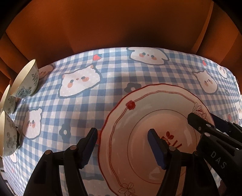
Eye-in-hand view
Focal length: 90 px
the white plate at 136,120 observed depth = 0.12m
point 137,32 depth from viewpoint = 0.18m
point 91,176 distance from lens = 0.10m
camera-to-point 194,78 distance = 0.18m
depth to point 124,112 = 0.12m
point 137,32 distance from the white plate at 136,120 = 0.22m
